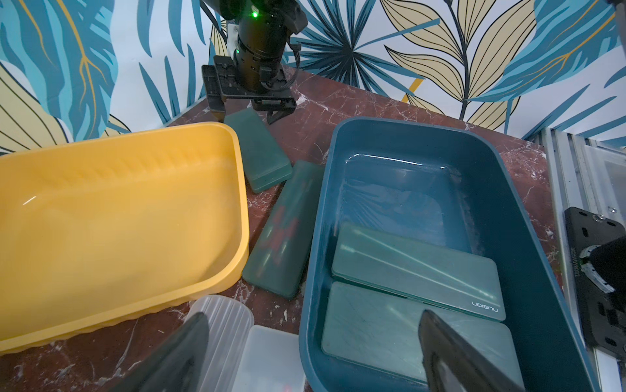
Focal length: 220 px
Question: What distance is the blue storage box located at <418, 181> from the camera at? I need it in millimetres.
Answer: 382 millimetres

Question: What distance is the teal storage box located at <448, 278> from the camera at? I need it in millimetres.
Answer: 264 millimetres

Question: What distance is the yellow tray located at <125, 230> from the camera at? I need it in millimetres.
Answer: 317 millimetres

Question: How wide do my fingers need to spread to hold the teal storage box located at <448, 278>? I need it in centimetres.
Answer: 7.0 centimetres

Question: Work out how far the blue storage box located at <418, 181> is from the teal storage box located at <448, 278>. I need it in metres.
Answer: 0.166 metres

